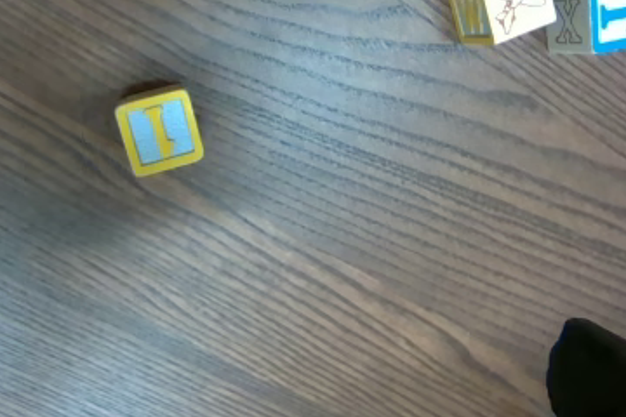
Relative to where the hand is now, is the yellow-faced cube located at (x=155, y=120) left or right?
left
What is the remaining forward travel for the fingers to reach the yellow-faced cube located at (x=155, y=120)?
135 mm
